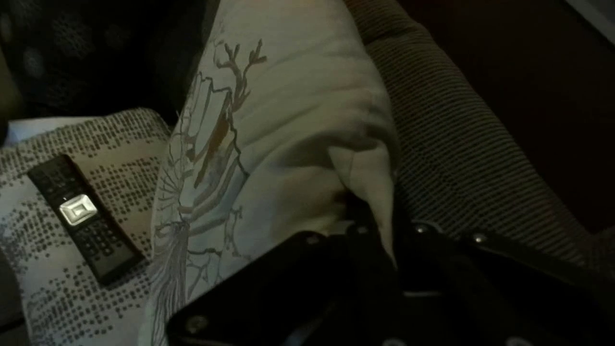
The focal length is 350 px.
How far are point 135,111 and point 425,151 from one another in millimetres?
479

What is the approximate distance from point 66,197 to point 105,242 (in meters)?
0.09

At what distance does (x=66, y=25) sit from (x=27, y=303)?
447 mm

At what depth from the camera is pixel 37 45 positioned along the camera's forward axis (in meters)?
0.61

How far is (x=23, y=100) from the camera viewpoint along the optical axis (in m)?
0.63

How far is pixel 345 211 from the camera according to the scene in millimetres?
151

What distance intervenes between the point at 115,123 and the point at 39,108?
0.19 m

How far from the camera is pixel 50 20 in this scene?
598 mm

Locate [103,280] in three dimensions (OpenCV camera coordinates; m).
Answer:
(-0.238, 0.121, 0.406)

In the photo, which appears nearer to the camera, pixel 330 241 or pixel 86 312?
pixel 330 241

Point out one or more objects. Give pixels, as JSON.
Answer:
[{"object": "white pillow", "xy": [298, 110]}]

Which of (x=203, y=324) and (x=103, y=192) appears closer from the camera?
(x=203, y=324)

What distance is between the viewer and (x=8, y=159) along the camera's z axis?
484 millimetres

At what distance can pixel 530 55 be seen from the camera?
51.3 cm

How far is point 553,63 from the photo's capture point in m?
0.50

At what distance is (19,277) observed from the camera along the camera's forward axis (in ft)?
1.41

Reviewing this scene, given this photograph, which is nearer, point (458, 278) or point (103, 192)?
point (458, 278)

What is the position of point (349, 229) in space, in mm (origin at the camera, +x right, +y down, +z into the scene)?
(15, 20, 131)
